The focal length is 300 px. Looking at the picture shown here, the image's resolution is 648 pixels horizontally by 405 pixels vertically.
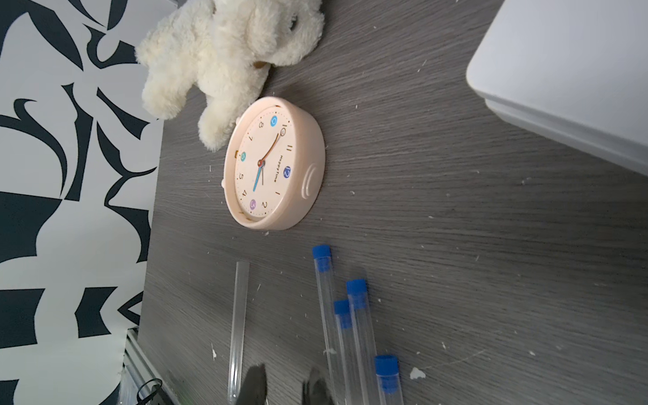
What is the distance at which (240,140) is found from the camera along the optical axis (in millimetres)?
326

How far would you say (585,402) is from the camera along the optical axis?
152mm

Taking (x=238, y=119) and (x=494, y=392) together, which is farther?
(x=238, y=119)

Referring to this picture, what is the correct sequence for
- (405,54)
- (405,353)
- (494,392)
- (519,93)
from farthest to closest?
1. (405,54)
2. (405,353)
3. (494,392)
4. (519,93)

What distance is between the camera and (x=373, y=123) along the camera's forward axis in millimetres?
248

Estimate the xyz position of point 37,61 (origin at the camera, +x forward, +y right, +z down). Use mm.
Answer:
(503, -521, -240)

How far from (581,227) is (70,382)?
0.804 metres

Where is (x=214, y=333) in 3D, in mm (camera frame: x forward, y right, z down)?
(375, -144, 159)

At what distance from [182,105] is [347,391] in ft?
1.057

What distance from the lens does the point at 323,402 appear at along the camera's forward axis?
76mm

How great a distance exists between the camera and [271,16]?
0.798ft

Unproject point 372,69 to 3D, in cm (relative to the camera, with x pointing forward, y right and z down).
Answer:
(25.5, 3.8, -10.2)

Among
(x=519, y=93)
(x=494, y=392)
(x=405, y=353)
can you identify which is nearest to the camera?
(x=519, y=93)

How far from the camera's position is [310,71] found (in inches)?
12.10

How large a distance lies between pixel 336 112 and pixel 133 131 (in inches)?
21.46

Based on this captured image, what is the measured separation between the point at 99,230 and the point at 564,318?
2.336 feet

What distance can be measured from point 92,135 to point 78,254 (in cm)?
22.2

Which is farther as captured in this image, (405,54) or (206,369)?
(206,369)

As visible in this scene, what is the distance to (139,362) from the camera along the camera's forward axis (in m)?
0.545

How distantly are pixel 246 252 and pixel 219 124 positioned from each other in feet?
0.480

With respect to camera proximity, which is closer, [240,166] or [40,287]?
[240,166]

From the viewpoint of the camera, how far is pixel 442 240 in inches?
8.01

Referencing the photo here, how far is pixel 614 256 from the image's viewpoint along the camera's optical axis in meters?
0.152
